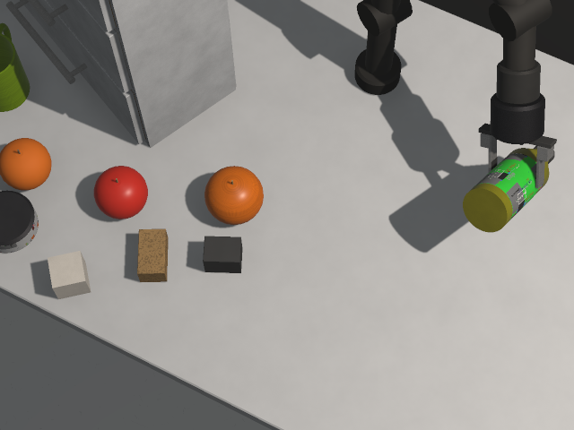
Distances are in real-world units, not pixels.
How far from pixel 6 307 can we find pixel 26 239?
0.787m

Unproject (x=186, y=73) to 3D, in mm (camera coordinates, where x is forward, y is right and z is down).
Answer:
(1671, -140, -196)

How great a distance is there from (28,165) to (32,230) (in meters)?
0.092

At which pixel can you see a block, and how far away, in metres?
(69,275), 1.645 metres

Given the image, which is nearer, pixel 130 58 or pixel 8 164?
pixel 130 58

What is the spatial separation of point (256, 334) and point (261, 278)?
0.083 metres

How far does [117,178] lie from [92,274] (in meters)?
0.142

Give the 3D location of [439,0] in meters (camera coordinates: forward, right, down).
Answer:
(2.025, 0.257, -0.361)

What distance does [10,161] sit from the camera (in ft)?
5.551

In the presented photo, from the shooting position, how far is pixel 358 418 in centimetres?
160.7

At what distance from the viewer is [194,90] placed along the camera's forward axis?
172.5 cm

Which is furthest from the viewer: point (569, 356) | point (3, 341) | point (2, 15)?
point (3, 341)

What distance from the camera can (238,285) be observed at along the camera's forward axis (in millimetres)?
1685

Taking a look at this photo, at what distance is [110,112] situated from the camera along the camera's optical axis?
1797mm

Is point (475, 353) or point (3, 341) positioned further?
point (3, 341)

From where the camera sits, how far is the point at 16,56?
1731mm

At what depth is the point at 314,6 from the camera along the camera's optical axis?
1.866 meters

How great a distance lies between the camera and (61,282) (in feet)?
5.383
